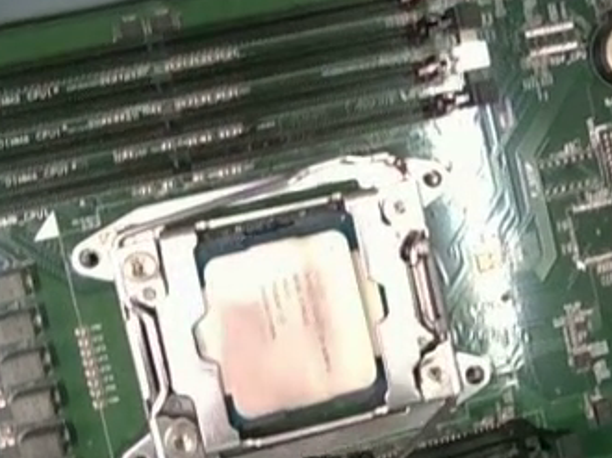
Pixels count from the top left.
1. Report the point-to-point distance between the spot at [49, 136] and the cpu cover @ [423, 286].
4.2 in
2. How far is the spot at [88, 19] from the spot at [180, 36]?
1.0 in
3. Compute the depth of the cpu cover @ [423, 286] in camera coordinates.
7.8 in
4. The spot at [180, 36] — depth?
7.5 in
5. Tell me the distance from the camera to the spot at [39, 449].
7.3 in
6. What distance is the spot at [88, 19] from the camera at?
7.4 in
